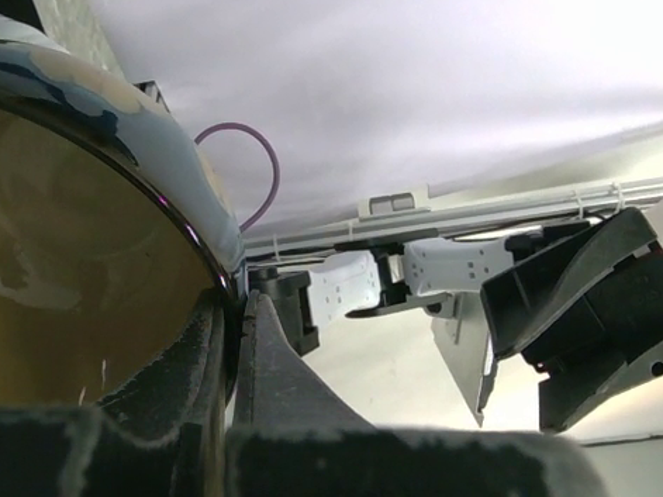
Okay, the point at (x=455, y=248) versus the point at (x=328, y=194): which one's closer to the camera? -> Of the point at (x=455, y=248) and the point at (x=328, y=194), the one in front from the camera's view is the point at (x=455, y=248).
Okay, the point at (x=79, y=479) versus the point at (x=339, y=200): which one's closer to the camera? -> Of the point at (x=79, y=479) and the point at (x=339, y=200), the one in front from the camera's view is the point at (x=79, y=479).
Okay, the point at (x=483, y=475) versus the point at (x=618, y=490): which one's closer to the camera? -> Of the point at (x=483, y=475) and the point at (x=618, y=490), the one in front from the camera's view is the point at (x=483, y=475).
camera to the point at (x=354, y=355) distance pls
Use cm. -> The image puts the point at (x=354, y=355) at a depth of 170.0 cm.
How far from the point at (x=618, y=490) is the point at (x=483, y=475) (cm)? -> The distance of the point at (x=483, y=475) from the point at (x=618, y=490) is about 284.8 cm.
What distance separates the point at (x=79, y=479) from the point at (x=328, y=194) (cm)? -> distance from the point at (x=79, y=479) to the point at (x=328, y=194) is roughly 83.1 cm
